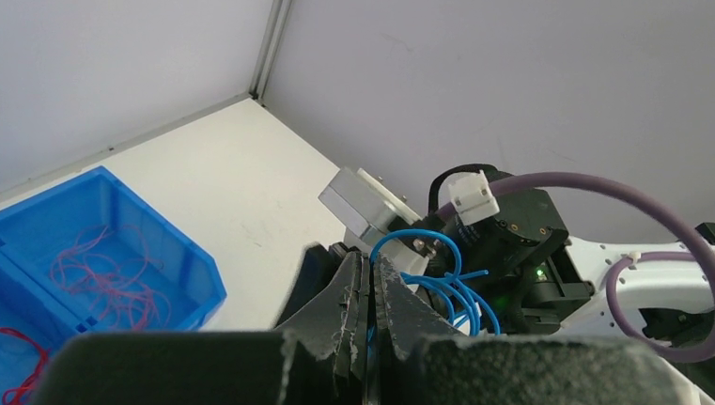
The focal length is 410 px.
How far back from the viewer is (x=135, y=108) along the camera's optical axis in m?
0.72

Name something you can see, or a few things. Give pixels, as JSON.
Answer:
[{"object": "blue cable", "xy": [447, 284]}]

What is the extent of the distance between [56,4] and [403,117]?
0.57 m

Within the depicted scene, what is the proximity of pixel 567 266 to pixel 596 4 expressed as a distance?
0.49m

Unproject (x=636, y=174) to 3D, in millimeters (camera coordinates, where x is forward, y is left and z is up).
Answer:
(676, -482, 49)

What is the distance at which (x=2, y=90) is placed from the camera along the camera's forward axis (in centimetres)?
52.0

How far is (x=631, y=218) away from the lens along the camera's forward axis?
2.379 ft

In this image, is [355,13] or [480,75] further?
[355,13]

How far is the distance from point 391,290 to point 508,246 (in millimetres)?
173

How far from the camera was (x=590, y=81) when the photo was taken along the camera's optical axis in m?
0.64

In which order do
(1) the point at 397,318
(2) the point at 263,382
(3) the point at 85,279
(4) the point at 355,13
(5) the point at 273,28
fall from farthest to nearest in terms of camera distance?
(5) the point at 273,28
(4) the point at 355,13
(3) the point at 85,279
(1) the point at 397,318
(2) the point at 263,382

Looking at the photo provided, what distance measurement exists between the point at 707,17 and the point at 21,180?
101.4 cm

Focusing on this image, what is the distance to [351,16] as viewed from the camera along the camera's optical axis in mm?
788

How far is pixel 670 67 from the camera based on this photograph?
58.3 cm

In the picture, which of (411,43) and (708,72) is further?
(411,43)

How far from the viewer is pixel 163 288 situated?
59.6 centimetres

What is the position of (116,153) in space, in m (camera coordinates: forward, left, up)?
(0.725, 0.419, 0.084)

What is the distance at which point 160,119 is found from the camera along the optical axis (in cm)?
79.5
